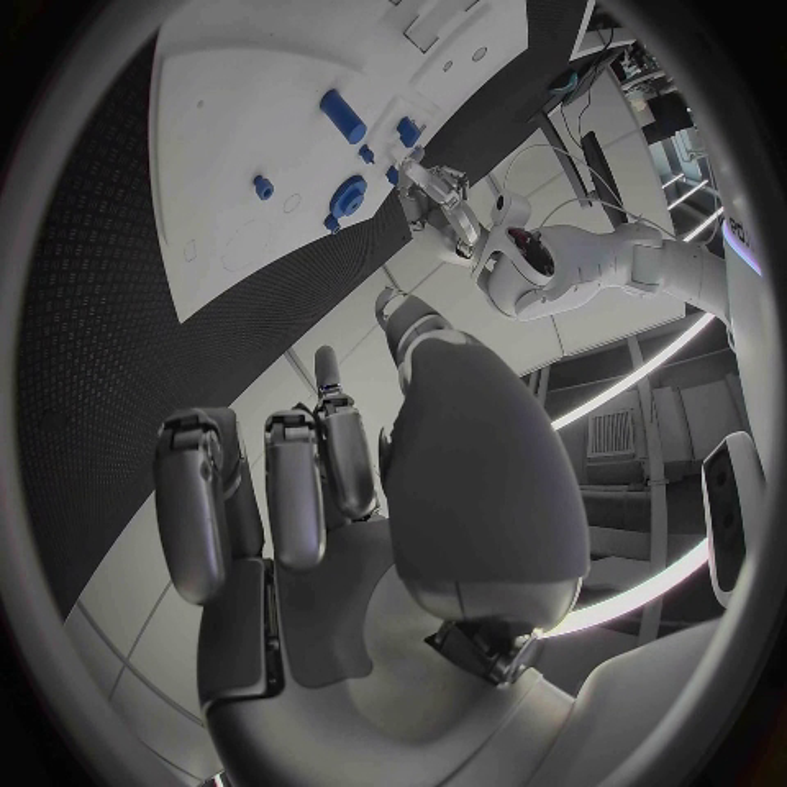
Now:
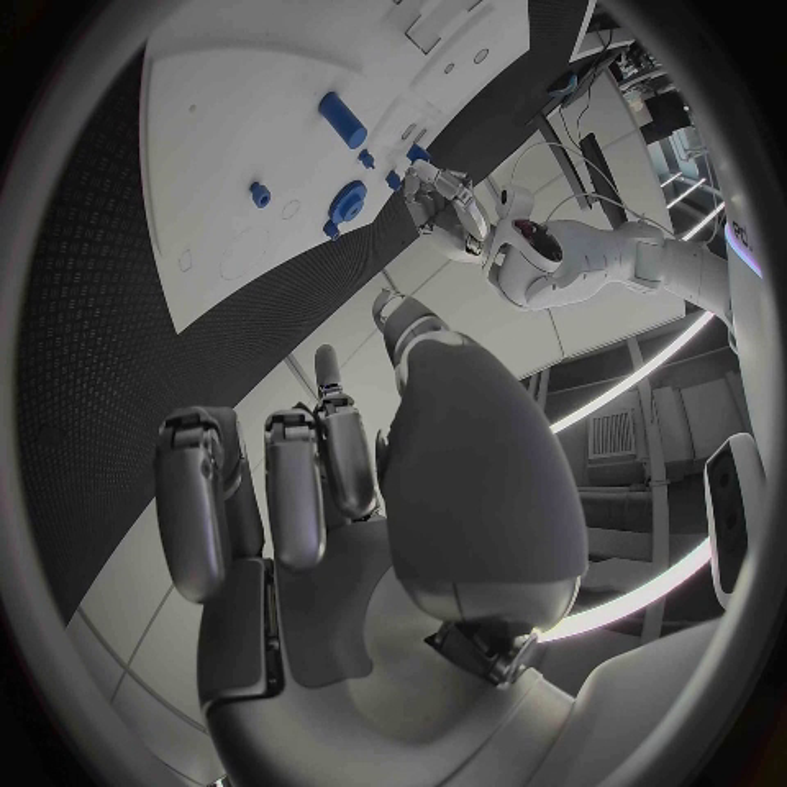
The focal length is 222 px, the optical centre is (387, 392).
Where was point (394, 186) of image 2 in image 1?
[394, 181]
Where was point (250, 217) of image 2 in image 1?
[253, 209]
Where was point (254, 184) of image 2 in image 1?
[258, 177]
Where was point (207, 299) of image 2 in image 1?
[210, 289]
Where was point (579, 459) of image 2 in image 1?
[579, 458]
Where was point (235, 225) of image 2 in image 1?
[239, 217]
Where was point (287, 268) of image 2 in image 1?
[288, 261]
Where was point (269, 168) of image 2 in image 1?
[273, 162]
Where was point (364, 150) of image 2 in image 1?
[364, 145]
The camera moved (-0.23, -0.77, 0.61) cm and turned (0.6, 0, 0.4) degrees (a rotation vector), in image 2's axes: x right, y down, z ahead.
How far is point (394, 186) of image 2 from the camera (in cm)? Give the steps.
Same point in image 1: (394, 181)
Lens distortion: small
Corrected for the turn = (394, 181) rotated by (-0.6, 0, -0.4) degrees = (392, 185)
Shift in x = 392 - 394 = -2 px, too small to triangulate
Estimated depth ≈ 30.1 cm
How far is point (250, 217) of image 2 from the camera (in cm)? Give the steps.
Same point in image 1: (253, 209)
Lens distortion: too large to triangulate
Estimated depth ≈ 15.6 cm
